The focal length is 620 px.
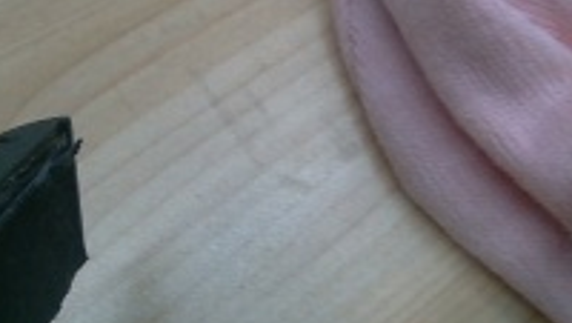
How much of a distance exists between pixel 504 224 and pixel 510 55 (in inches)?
1.59

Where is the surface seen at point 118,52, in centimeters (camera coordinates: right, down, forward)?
(-4.3, -2.8, 15.8)

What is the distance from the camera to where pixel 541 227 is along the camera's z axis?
0.15 metres

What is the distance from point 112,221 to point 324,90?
61 mm

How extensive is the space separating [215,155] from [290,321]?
0.138 ft

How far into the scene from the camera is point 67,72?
154 mm

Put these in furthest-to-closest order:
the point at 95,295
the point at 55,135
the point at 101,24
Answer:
the point at 101,24 > the point at 95,295 > the point at 55,135

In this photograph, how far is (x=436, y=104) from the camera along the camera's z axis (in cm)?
16.0

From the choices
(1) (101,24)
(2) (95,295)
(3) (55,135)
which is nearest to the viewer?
(3) (55,135)

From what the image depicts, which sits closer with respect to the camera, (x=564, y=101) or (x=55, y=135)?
(x=55, y=135)

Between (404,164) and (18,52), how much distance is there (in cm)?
10.2

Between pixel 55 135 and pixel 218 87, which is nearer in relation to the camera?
pixel 55 135

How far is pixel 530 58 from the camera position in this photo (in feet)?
0.48

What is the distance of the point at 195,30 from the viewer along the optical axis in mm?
162

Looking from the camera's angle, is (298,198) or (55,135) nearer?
(55,135)

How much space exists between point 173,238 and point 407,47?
0.255 ft

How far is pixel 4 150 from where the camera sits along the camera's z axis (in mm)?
84

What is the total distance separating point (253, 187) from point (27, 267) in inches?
2.91

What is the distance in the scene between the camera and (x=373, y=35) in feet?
0.54

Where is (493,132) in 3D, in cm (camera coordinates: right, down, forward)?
(5.0, -0.7, 15.0)

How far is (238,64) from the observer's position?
16.0 cm

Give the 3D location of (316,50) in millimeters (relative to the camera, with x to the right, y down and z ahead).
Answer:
(8, -30, 163)

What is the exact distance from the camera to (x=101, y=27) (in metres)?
0.16
